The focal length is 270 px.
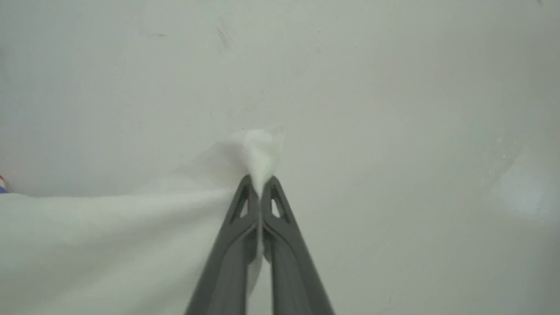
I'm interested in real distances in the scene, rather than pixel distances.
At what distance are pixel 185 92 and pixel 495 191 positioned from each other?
12.68 inches

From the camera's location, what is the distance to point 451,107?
0.900 ft

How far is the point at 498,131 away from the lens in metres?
0.291

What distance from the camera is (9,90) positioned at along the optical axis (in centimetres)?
17.6

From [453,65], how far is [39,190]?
381 mm

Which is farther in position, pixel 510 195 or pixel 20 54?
pixel 510 195

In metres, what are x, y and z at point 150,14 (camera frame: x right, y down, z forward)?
(-0.100, -0.111, 0.198)

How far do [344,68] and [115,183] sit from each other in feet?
0.699

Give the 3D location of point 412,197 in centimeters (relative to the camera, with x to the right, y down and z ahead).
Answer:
(12.6, 3.8, 26.8)

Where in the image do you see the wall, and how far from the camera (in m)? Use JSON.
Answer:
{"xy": [405, 61], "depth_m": 0.259}

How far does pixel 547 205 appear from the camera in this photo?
0.305 m

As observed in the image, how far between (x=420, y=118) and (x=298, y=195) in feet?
0.460

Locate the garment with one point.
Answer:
[77, 258]

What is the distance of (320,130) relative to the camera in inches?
9.52

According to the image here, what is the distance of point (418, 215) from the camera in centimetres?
27.1

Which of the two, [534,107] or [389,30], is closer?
[389,30]

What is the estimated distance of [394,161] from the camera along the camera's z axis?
0.261m

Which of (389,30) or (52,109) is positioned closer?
(52,109)

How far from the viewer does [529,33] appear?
30.6 cm
